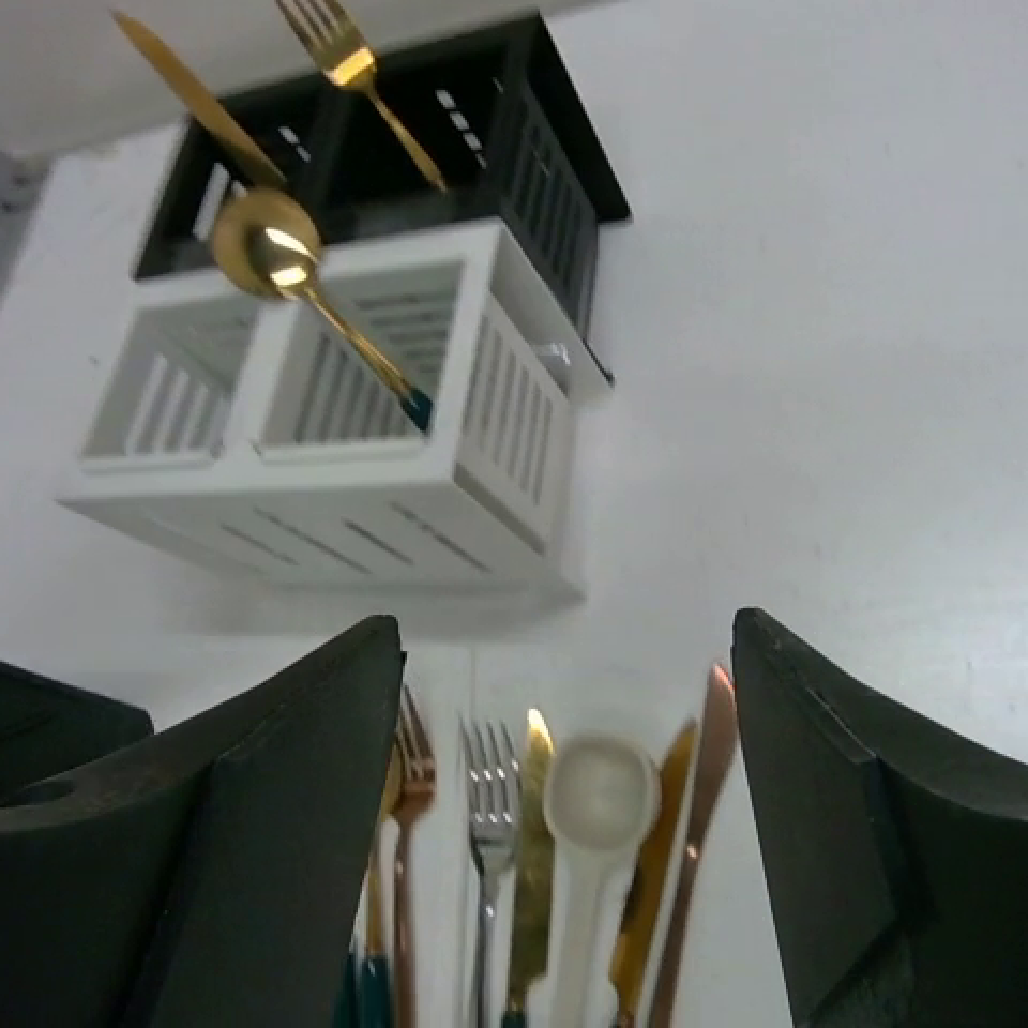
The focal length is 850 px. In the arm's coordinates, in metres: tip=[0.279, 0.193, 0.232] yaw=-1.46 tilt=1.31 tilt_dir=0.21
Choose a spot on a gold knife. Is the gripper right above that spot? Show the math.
Gold knife: at (185, 84)
Spot straight below the gripper: (777, 777)
Offset right in the image: about -0.217 m
Offset up in the image: about 0.304 m
Image right, in the arm's axes = (cos(yaw), sin(yaw)) = (cos(-1.46), sin(-1.46)) = (0.111, -0.994)
Image up, in the arm's axes = (-sin(yaw), cos(yaw)) = (0.994, 0.111)
Move = offset right * image right + offset up * image up = -0.217 * (0.111, -0.994) + 0.304 * (0.994, 0.111) = (0.278, 0.249) m
Target = tip + move = (0.279, 0.193) + (0.278, 0.249) = (0.557, 0.442) m
Distance to move = sqrt(0.278^2 + 0.249^2) = 0.373 m
Lined up (within 0.02 m)? 0.373 >= 0.02, so no
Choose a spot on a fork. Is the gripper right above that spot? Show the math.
Fork: at (330, 37)
Spot straight below the gripper: (777, 777)
Offset right in the image: about -0.134 m
Offset up in the image: about 0.295 m
Image right, in the arm's axes = (cos(yaw), sin(yaw)) = (cos(-1.46), sin(-1.46)) = (0.111, -0.994)
Image up, in the arm's axes = (-sin(yaw), cos(yaw)) = (0.994, 0.111)
Move = offset right * image right + offset up * image up = -0.134 * (0.111, -0.994) + 0.295 * (0.994, 0.111) = (0.278, 0.166) m
Target = tip + move = (0.279, 0.193) + (0.278, 0.166) = (0.557, 0.359) m
Distance to move = sqrt(0.278^2 + 0.166^2) = 0.324 m
Lined up (within 0.02 m)? 0.324 >= 0.02, so no
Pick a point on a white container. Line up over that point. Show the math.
White container: at (245, 448)
Spot straight below the gripper: (777, 777)
Offset right in the image: about -0.161 m
Offset up in the image: about 0.109 m
Image right, in the arm's axes = (cos(yaw), sin(yaw)) = (cos(-1.46), sin(-1.46)) = (0.111, -0.994)
Image up, in the arm's axes = (-sin(yaw), cos(yaw)) = (0.994, 0.111)
Move = offset right * image right + offset up * image up = -0.161 * (0.111, -0.994) + 0.109 * (0.994, 0.111) = (0.090, 0.172) m
Target = tip + move = (0.279, 0.193) + (0.090, 0.172) = (0.369, 0.365) m
Distance to move = sqrt(0.090^2 + 0.172^2) = 0.194 m
Lined up already (within 0.02 m)? 0.194 >= 0.02, so no
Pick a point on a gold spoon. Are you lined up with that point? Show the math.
Gold spoon: at (264, 236)
Spot straight below the gripper: (777, 777)
Offset right in the image: about -0.150 m
Offset up in the image: about 0.190 m
Image right, in the arm's axes = (cos(yaw), sin(yaw)) = (cos(-1.46), sin(-1.46)) = (0.111, -0.994)
Image up, in the arm's axes = (-sin(yaw), cos(yaw)) = (0.994, 0.111)
Move = offset right * image right + offset up * image up = -0.150 * (0.111, -0.994) + 0.190 * (0.994, 0.111) = (0.172, 0.170) m
Target = tip + move = (0.279, 0.193) + (0.172, 0.170) = (0.451, 0.363) m
Distance to move = sqrt(0.172^2 + 0.170^2) = 0.242 m
Lined up (within 0.02 m)? 0.242 >= 0.02, so no
